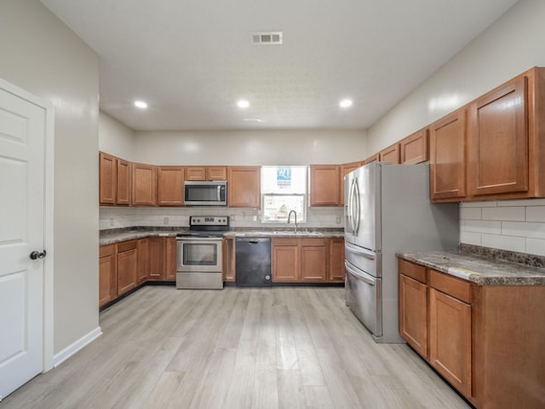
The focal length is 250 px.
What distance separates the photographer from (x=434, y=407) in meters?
1.73

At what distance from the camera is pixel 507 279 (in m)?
1.59

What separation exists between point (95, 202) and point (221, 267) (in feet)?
7.55

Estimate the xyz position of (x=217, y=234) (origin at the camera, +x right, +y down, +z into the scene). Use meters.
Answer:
(-0.98, 0.53, 4.44)

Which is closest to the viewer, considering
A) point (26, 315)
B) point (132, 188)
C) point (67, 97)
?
point (26, 315)

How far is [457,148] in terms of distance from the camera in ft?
7.23

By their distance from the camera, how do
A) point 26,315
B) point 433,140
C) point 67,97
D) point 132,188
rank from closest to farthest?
1. point 26,315
2. point 67,97
3. point 433,140
4. point 132,188

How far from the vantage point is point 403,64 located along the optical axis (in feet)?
9.10

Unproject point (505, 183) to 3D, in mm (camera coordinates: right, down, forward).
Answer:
(1557, -141, 1752)

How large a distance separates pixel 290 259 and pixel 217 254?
1266 millimetres

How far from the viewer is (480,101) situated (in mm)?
1959

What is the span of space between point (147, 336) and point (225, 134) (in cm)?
368

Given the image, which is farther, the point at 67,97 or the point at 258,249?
the point at 258,249

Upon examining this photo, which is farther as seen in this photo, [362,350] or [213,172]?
[213,172]

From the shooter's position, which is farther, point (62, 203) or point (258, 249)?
point (258, 249)

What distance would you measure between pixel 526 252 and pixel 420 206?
85 cm

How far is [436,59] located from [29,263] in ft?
13.5

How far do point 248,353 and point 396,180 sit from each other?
2.22 metres

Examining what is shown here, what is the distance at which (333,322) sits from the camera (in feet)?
9.95

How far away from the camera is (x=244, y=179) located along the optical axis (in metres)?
4.74

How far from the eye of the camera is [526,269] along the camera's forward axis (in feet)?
5.94

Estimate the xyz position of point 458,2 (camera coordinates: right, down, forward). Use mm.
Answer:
(1404, -1534, 1967)

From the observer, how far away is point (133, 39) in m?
2.31
